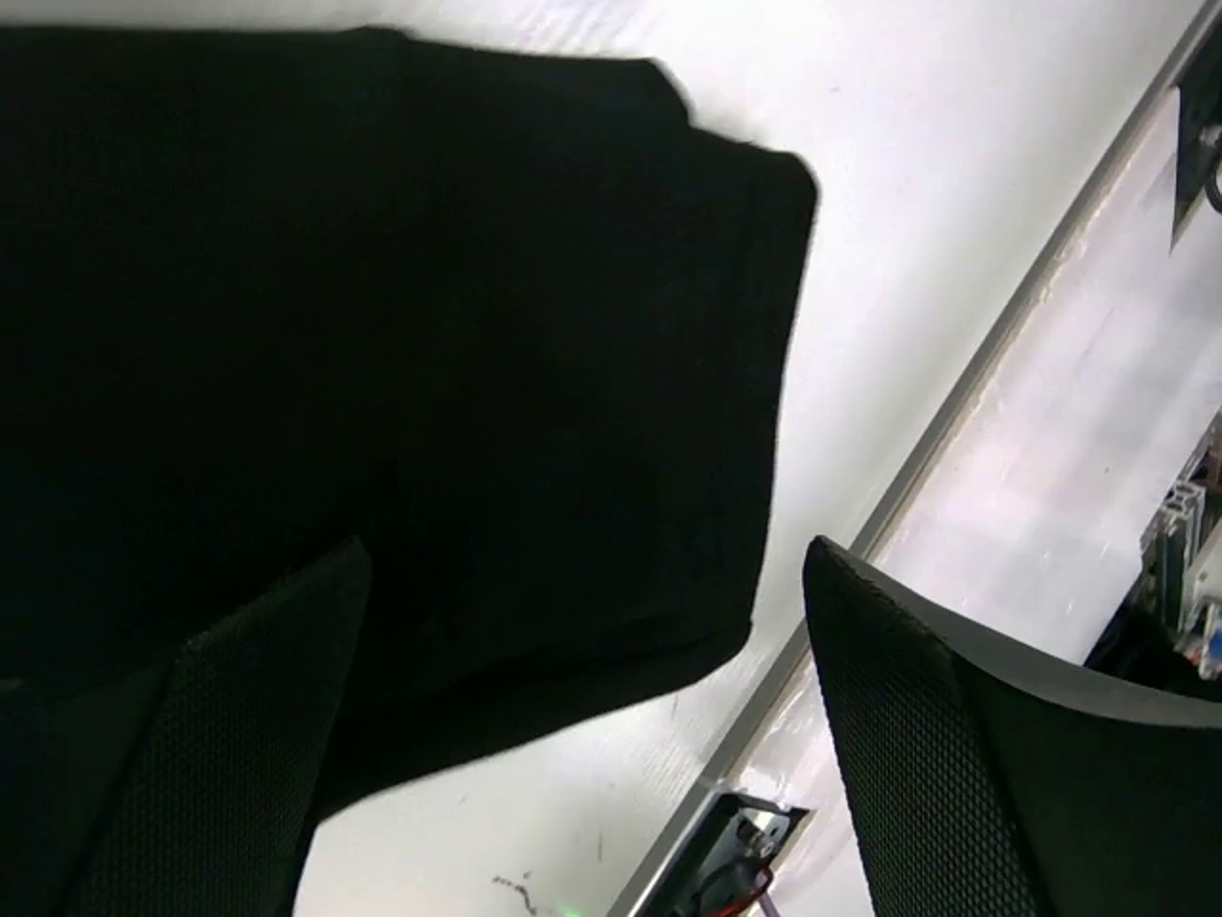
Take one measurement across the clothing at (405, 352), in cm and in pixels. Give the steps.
Actual span ≈ 16.6 cm
Endpoints: (403, 781), (408, 39)
Span in pixels = √((408 - 403)² + (781 - 39)²) = 742 px
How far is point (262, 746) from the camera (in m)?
0.103
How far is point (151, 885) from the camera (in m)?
0.080
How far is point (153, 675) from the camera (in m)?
0.081
